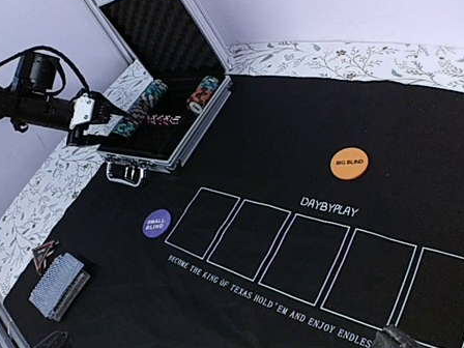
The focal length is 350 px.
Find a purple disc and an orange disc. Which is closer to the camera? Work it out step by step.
Purple disc: pixel (158, 221), depth ≈ 49.6 cm
Orange disc: pixel (349, 162), depth ≈ 41.8 cm
Compare the depths: 41.8 < 49.6
Answer: orange disc
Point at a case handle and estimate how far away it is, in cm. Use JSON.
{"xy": [136, 174], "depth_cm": 58.4}
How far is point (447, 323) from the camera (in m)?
0.254
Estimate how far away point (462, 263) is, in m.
0.280
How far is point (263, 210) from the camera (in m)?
0.432
